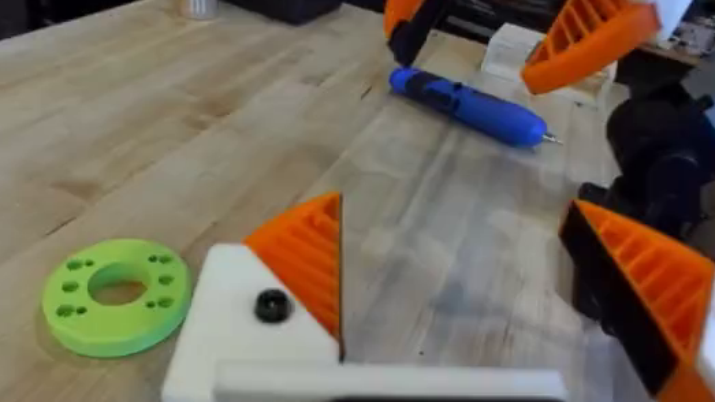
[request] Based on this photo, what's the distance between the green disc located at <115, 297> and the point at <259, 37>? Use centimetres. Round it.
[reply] distance from the green disc located at <115, 297> to the point at <259, 37> is roughly 51cm
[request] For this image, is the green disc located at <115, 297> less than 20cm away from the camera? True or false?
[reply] false
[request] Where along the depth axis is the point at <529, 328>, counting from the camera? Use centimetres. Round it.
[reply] In this image, the depth of the point at <529, 328> is roughly 38cm.
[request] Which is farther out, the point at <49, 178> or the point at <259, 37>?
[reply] Ranking the point at <49, 178> and the point at <259, 37> by depth, the farther comes out as the point at <259, 37>.
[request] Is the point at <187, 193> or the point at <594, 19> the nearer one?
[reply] Measured from the camera, the closer of the point at <187, 193> and the point at <594, 19> is the point at <594, 19>.
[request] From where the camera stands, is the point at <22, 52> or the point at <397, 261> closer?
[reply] Measured from the camera, the closer of the point at <22, 52> and the point at <397, 261> is the point at <397, 261>.
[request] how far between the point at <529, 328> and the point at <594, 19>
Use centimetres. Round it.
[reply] Straight-line distance, the point at <529, 328> to the point at <594, 19>: 23cm.
